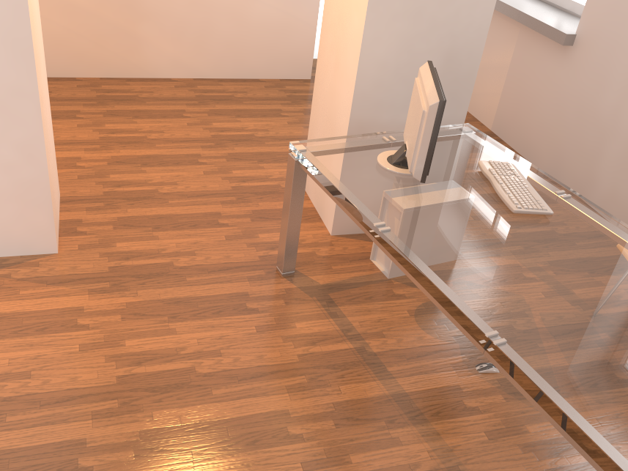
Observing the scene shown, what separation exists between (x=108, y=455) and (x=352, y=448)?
933 millimetres

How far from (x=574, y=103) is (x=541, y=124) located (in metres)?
0.38

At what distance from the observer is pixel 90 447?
2.41 m

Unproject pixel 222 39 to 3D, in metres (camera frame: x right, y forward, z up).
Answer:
(-0.80, 5.72, 1.72)

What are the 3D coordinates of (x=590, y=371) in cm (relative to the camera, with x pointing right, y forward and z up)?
(84, 198, -41)

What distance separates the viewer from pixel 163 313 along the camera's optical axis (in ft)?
10.2

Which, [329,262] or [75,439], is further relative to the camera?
[329,262]

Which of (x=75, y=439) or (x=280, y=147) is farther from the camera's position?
(x=280, y=147)

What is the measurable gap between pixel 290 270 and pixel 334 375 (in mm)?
764

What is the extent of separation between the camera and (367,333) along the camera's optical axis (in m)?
3.15

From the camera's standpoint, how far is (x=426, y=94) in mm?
2770

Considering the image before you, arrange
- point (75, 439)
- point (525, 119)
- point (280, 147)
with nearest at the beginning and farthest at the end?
point (75, 439) < point (280, 147) < point (525, 119)

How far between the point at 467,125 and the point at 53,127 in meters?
2.92

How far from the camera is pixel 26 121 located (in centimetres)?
298

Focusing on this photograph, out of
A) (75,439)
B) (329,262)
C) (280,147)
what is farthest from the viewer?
(280,147)

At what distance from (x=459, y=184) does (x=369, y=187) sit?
0.43m

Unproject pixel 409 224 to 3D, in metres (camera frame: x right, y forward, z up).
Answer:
(0.38, 2.59, 0.04)

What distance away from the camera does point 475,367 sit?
304 cm

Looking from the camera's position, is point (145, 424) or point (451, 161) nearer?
point (145, 424)

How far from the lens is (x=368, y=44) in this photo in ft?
10.7

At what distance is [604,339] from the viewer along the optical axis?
6.95 ft

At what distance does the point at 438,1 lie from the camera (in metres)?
3.26

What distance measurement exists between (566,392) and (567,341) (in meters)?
0.25
